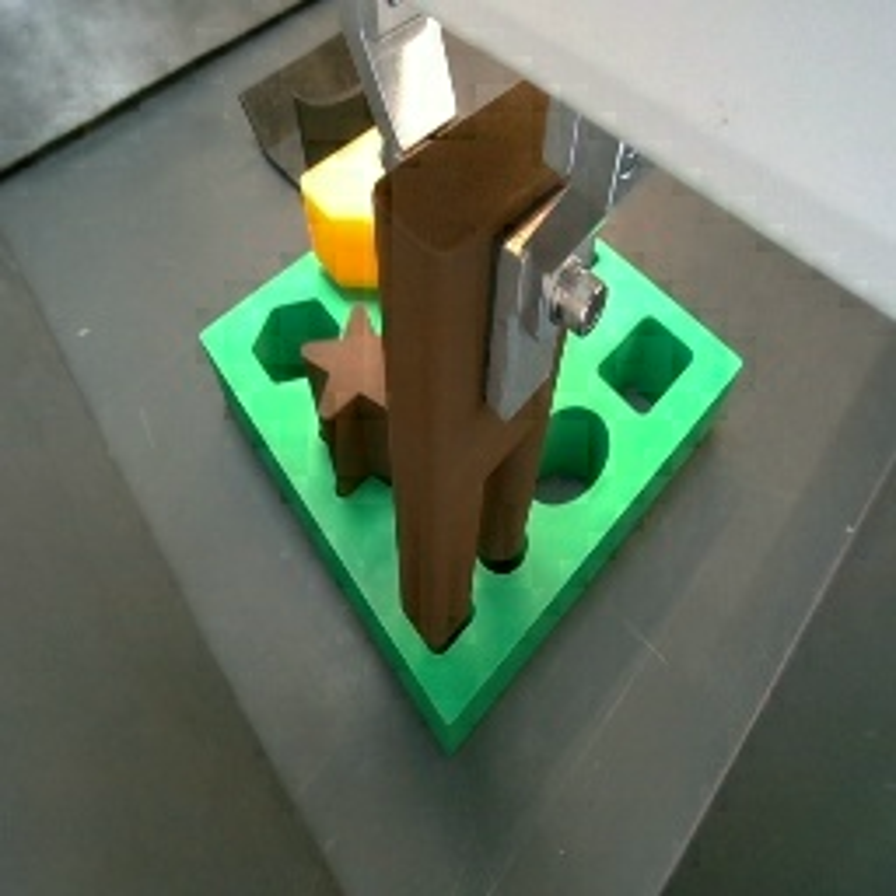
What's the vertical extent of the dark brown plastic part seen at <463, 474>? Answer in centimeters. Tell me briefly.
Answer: It's 21.6 centimeters tall.
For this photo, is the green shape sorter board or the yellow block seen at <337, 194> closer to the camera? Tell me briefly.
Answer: The yellow block sits closer.
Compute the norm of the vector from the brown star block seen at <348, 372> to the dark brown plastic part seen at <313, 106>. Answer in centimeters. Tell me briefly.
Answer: Looks like 23.3 centimeters.
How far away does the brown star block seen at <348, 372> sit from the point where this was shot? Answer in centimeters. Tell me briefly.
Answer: That's 25.0 centimeters.
